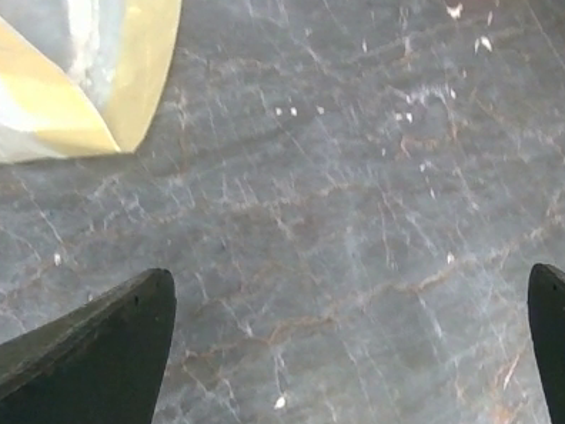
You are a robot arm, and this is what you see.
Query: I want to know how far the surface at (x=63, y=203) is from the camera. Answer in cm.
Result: 26.0
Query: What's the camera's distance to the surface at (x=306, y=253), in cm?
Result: 27.8
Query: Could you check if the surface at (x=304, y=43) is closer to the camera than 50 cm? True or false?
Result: True.
